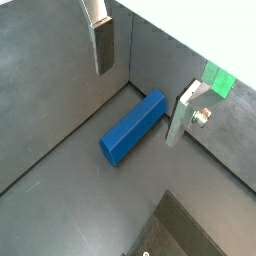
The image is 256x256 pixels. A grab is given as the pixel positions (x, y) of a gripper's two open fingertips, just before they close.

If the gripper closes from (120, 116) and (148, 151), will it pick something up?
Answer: Yes

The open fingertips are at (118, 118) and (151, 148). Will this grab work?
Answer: Yes

